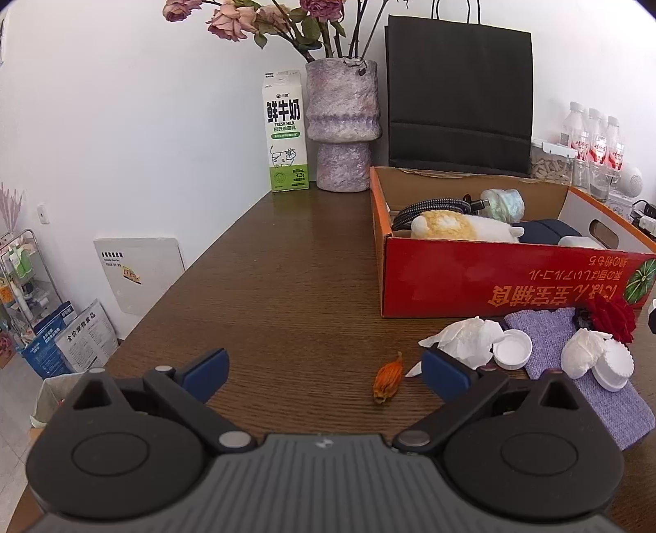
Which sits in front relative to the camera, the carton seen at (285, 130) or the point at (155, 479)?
The point at (155, 479).
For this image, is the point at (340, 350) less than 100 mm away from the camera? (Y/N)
N.
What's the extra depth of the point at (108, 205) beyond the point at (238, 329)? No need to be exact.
About 551 mm.
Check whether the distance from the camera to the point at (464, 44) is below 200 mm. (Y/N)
N.
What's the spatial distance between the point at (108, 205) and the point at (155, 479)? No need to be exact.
About 1039 mm.
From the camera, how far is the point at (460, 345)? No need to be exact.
About 161 mm.
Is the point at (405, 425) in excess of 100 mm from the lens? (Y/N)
Y.
